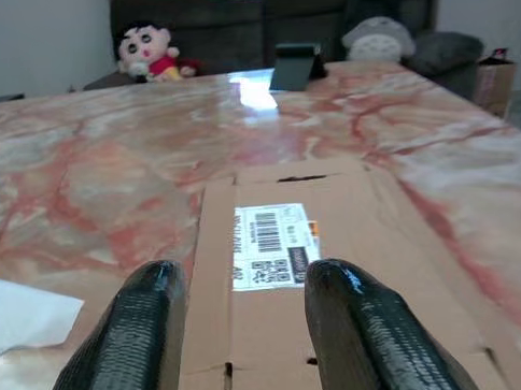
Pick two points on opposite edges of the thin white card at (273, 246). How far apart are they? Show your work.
Actual size ≈ 5.0 cm
Opposite edges: (234, 249), (316, 243)
Size in pixels = √((316 − 234)² + (249 − 243)²) = 82 px
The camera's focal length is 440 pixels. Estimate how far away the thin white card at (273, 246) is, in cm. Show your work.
Distance = focal length × actual size / size in pixels = 440 × 5.0 / 82 = 26.8 cm
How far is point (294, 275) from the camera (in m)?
0.241
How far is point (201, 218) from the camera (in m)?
0.326
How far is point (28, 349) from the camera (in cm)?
23.3
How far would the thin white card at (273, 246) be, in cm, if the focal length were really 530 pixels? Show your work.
Distance = focal length × actual size / size in pixels = 530 × 5.0 / 82 = 32.3 cm
